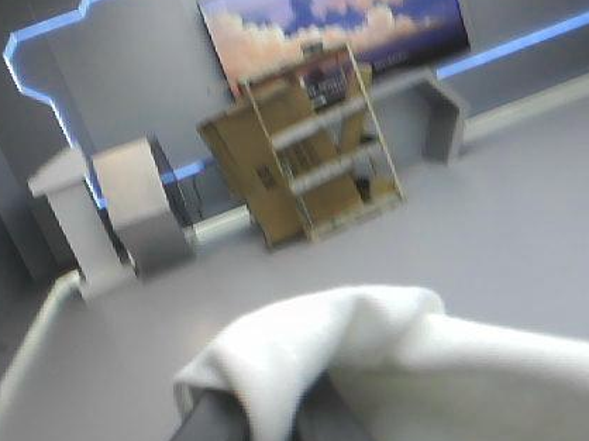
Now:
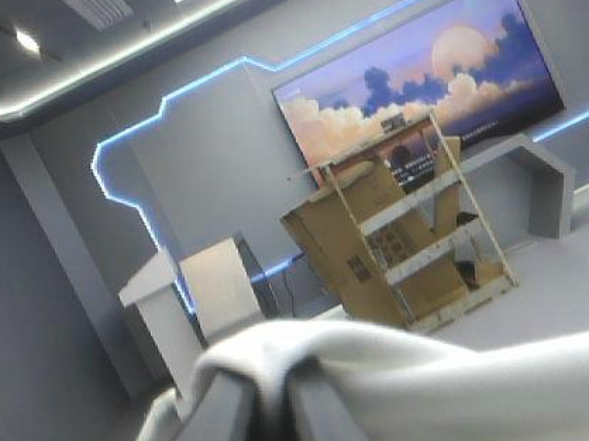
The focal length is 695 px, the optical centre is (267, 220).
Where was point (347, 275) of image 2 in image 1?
[255, 183]
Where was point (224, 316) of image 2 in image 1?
[134, 212]
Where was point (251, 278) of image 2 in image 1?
[162, 178]
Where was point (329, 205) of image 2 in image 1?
[244, 118]
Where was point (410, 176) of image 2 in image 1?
[323, 97]
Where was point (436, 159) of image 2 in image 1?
[348, 85]
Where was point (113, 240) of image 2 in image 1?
[25, 133]
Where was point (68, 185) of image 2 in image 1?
out of view
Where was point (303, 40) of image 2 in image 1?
out of view
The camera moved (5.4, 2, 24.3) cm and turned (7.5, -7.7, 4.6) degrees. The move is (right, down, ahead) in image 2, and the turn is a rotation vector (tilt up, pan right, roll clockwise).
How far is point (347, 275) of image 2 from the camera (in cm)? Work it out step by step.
Match in image 1: (255, 183)
Lens distortion: small
Without the rotation = (255, 183) rotated by (-7.5, 7.7, -4.6) degrees = (350, 272)
Shift in x = 350 - 347 = 3 px, too small to triangulate
Estimated depth ~ 413.1 cm
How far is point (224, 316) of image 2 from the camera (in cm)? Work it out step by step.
Match in image 1: (134, 212)
Lens distortion: small
Without the rotation = (134, 212) rotated by (-7.5, 7.7, -4.6) degrees = (232, 310)
Shift in x = 232 - 224 = 8 px, too small to triangulate
Estimated depth ~ 464.8 cm
